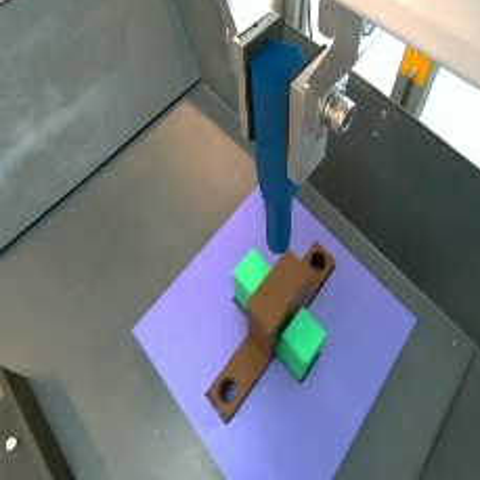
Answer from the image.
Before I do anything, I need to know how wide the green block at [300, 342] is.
1.5 inches
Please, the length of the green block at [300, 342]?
2.2 inches
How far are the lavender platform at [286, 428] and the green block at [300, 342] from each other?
2.9 inches
